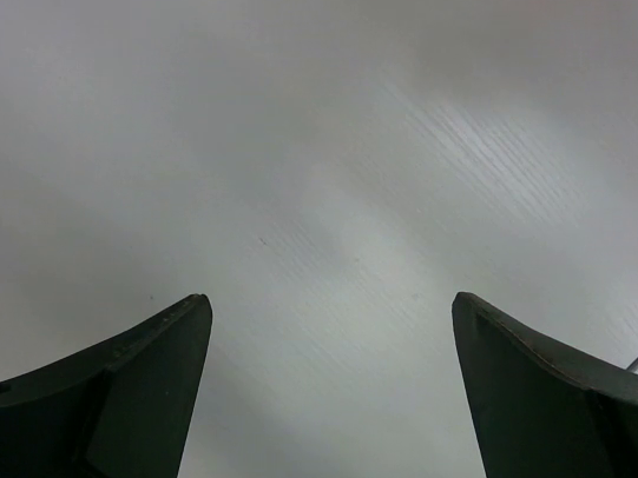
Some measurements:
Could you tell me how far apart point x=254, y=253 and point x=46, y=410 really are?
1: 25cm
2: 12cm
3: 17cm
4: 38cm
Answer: 1
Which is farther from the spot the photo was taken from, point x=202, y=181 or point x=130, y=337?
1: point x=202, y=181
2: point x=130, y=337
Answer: 1
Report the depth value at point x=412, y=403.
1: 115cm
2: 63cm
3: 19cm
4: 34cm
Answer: 4
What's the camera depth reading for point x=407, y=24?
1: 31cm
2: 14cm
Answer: 1
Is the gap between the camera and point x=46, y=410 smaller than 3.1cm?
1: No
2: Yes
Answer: 1
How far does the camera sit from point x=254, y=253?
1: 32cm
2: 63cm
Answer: 1
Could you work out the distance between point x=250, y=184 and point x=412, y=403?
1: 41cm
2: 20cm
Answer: 2
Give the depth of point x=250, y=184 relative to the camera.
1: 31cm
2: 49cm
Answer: 1
